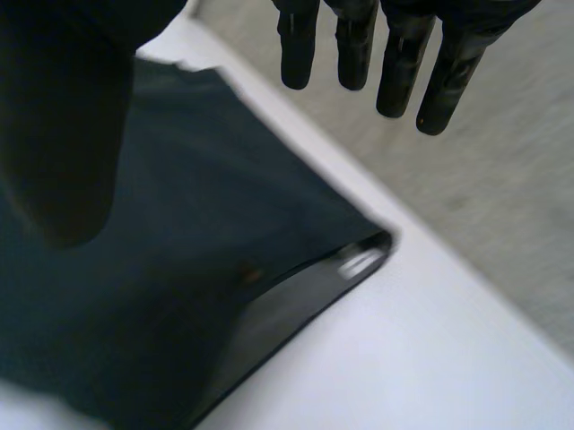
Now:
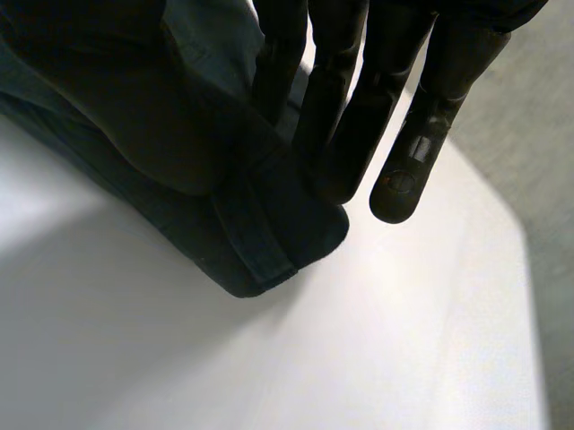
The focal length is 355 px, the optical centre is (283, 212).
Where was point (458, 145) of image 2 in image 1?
[556, 343]
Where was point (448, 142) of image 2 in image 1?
[545, 343]
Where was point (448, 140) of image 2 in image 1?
[543, 337]
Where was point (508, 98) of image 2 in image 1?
out of view
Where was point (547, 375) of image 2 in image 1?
out of view
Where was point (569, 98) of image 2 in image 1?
out of view
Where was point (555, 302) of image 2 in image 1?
out of view
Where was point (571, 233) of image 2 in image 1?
out of view
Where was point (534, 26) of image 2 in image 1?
out of view
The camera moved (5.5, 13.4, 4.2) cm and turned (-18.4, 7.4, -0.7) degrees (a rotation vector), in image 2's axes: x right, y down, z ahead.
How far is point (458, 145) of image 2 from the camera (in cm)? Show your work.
Match in image 1: (556, 343)
Lens distortion: small
With the camera's turn undone = (556, 343) rotated by (18.4, -7.4, 0.7) degrees = (475, 221)
Parallax in y = 221 - 145 = 76 px
Pixels from centre = 221 - 212 = 9 px
Depth = (focal length * move down - pixels from centre * move ahead) / parallax = (355 * 13.4 - 9 * 4.2) / 76 = (4757 - 37.8) / 76 = 4719.2 / 76 = 62.1 cm
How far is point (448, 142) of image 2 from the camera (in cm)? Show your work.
Match in image 1: (545, 343)
Lens distortion: small
With the camera's turn undone = (545, 343) rotated by (18.4, -7.4, 0.7) degrees = (467, 221)
Parallax in y = 221 - 142 = 79 px
Pixels from centre = 221 - 212 = 9 px
Depth = (focal length * move down - pixels from centre * move ahead) / parallax = (355 * 13.4 - 9 * 4.2) / 79 = (4757 - 37.8) / 79 = 4719.2 / 79 = 59.7 cm
